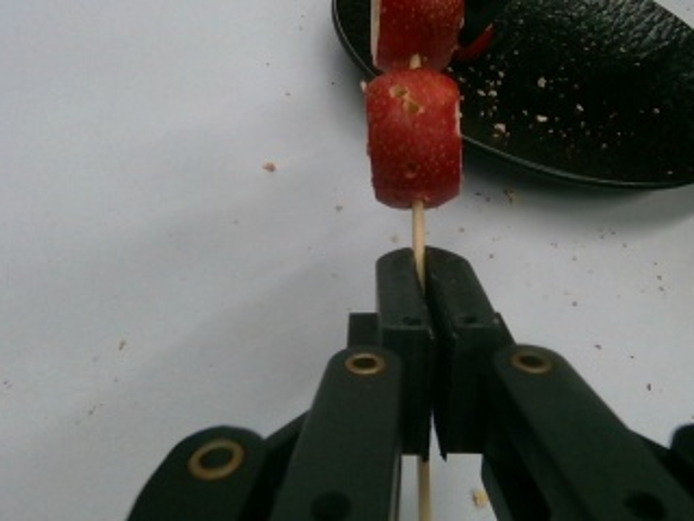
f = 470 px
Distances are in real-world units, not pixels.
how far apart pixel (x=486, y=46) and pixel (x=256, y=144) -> about 13.0 cm
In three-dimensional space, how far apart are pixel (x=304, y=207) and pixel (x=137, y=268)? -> about 5.9 cm
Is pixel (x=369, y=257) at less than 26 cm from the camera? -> yep
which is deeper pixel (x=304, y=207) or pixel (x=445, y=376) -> pixel (x=304, y=207)
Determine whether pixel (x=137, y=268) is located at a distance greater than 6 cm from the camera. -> yep
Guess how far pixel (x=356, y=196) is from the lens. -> about 18.0 cm
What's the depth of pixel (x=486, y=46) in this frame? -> about 23.3 cm
